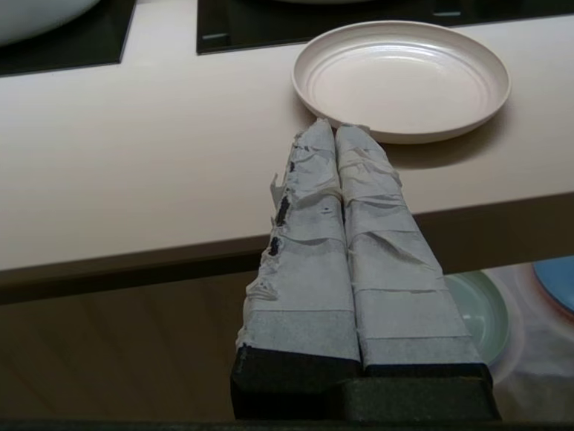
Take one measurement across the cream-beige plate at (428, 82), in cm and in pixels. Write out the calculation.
Real size ≈ 19.2 cm
Edges: (293, 82), (510, 82)
Apparent size = 510 − 293 = 217 px
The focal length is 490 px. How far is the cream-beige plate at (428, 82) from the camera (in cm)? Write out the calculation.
Depth = focal length × real size ÷ apparent size = 490 × 19.2 ÷ 217 = 43.4 cm
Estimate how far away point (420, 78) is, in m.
0.46
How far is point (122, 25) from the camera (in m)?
0.59
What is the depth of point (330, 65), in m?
0.48
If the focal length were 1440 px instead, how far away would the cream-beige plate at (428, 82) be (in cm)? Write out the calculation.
Depth = focal length × real size ÷ apparent size = 1440 × 19.2 ÷ 217 = 127.4 cm
